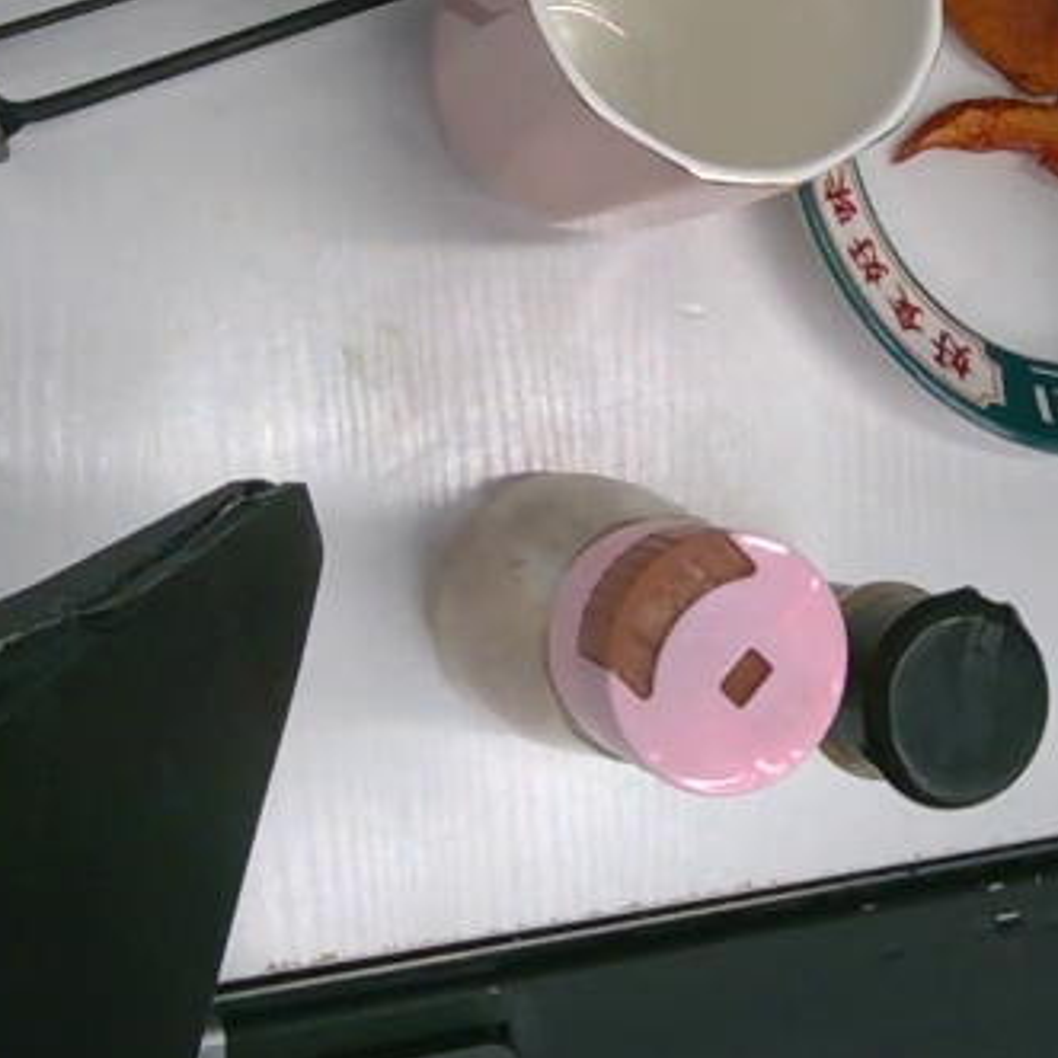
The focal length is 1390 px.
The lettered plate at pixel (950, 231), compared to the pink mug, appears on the right side in the image.
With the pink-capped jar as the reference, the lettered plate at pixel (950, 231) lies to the right in the picture.
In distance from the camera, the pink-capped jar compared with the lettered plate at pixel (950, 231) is closer.
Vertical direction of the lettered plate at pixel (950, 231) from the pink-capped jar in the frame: up
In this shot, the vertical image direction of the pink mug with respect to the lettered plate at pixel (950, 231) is up.
